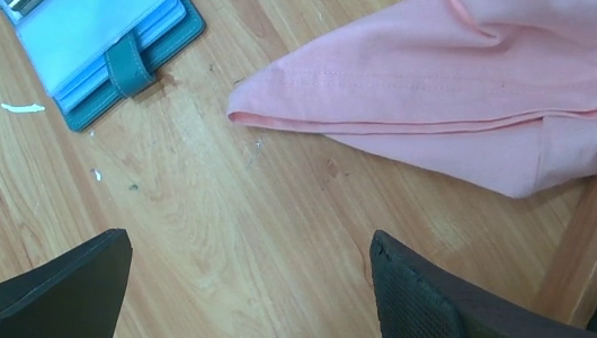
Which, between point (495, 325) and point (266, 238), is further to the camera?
point (266, 238)

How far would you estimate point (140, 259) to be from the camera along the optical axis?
0.28 m

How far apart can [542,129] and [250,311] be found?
0.551ft

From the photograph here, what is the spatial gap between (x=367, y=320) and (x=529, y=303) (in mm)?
77

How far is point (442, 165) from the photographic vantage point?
0.734ft

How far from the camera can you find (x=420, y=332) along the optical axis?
0.10m

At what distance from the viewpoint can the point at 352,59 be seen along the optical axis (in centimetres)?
24.9

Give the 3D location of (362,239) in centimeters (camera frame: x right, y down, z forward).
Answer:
(3.2, 3.7, 25.3)

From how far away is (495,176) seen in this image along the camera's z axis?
0.699ft

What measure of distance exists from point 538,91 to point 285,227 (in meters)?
0.14

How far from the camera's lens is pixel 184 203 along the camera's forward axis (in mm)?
273

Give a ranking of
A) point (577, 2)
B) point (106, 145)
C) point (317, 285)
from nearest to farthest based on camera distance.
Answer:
point (577, 2) < point (317, 285) < point (106, 145)

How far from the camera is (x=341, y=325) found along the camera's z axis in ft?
0.83

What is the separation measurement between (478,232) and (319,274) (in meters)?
0.08

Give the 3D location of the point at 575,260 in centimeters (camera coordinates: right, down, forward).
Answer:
(11.4, 3.8, 20.8)

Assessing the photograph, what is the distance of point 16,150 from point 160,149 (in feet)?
0.34

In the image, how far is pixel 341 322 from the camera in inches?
9.95

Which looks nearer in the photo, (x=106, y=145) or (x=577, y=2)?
(x=577, y=2)

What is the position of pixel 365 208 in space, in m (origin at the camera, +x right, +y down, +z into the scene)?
(0.034, 0.021, 0.254)

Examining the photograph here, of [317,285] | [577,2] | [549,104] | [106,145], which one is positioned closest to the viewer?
[577,2]

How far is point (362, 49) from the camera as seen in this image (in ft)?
0.81

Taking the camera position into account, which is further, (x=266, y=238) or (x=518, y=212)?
(x=266, y=238)

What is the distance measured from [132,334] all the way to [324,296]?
0.12 meters
